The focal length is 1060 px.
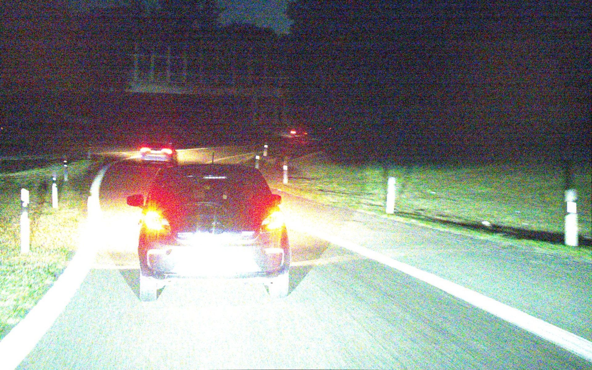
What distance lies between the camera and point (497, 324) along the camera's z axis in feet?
32.1

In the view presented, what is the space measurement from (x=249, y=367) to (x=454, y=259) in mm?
8891

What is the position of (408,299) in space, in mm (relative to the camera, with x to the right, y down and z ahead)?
(1257, 1290, 11579)

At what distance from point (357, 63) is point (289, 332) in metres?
43.3

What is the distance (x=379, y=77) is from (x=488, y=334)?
41119mm

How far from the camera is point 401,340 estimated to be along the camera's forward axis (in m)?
9.02

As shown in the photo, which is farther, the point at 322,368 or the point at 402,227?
the point at 402,227

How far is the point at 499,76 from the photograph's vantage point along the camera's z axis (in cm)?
4881

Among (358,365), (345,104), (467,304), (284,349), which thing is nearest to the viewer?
(358,365)

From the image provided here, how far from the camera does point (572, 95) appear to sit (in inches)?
1958

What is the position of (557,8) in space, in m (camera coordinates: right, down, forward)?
(11.77, -7.66, 47.22)

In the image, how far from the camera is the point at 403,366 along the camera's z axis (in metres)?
7.88

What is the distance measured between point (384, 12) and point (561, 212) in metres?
23.3

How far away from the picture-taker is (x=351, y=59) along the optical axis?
52228mm

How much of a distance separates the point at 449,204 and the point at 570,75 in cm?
2097

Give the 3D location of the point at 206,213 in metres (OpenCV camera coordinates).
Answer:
(-0.85, 0.31, 10.20)

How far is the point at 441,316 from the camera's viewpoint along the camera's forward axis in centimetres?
1031

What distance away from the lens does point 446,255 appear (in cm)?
1679

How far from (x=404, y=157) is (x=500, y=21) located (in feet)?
25.8

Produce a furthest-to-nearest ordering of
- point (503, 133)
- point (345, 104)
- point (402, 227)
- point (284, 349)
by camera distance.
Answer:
point (345, 104) > point (503, 133) > point (402, 227) > point (284, 349)

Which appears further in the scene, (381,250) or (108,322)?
(381,250)

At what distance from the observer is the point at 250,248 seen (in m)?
10.1

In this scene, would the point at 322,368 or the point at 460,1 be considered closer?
the point at 322,368
